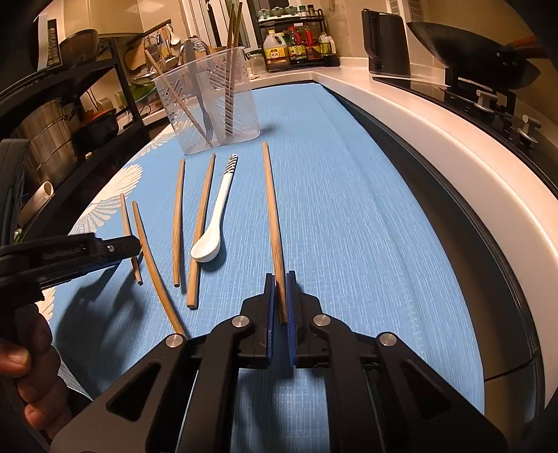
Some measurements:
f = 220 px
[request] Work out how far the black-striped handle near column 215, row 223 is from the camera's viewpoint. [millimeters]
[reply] 177
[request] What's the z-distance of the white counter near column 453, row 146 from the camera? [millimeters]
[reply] 123
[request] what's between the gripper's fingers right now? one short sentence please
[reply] a thin wooden stick that looks like a chopstick is between the fingers.
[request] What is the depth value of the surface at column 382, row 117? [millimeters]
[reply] 251
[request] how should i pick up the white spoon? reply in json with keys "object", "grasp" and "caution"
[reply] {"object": "white spoon", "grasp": "pinch across the middle of the handle", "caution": "avoid knocking the wooden sticks next to it"}
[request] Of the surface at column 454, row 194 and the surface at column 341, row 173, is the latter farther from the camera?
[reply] Yes.
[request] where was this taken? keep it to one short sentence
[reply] it looks like a kitchen, with a blue covering over the work surface.
